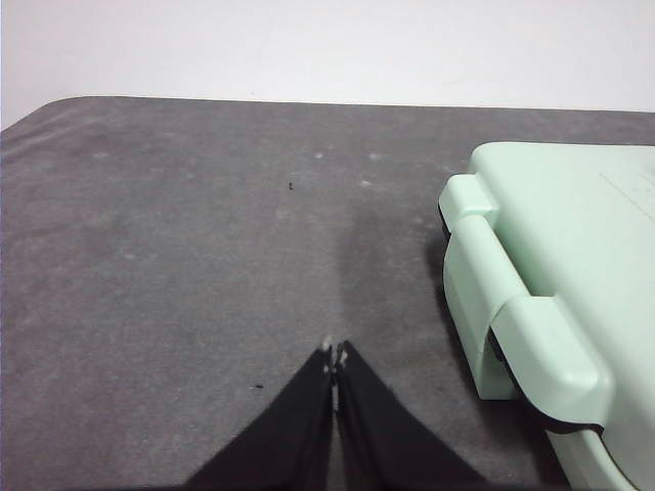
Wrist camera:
Between the spot at (349,71) and the spot at (362,309), the more distant from the lens is the spot at (349,71).
The spot at (553,396) is at a depth of 17.3 centimeters.
From the lens, the spot at (565,361) is about 17.3 centimeters away.
